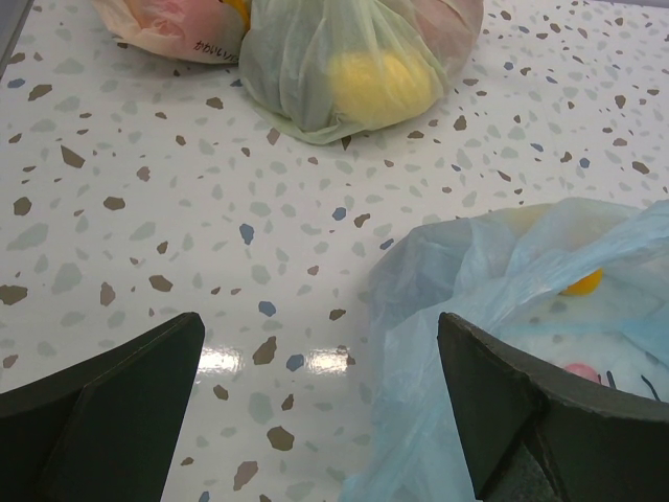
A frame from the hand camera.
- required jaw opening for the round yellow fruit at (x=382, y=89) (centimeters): 6.5
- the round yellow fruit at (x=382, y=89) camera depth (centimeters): 35.4
